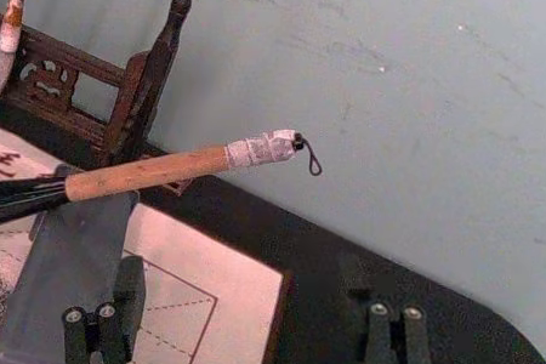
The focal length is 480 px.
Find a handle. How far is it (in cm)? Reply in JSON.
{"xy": [273, 146], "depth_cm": 22.0}
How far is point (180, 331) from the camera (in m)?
0.284
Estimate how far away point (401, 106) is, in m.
0.390
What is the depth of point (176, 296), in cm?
30.6
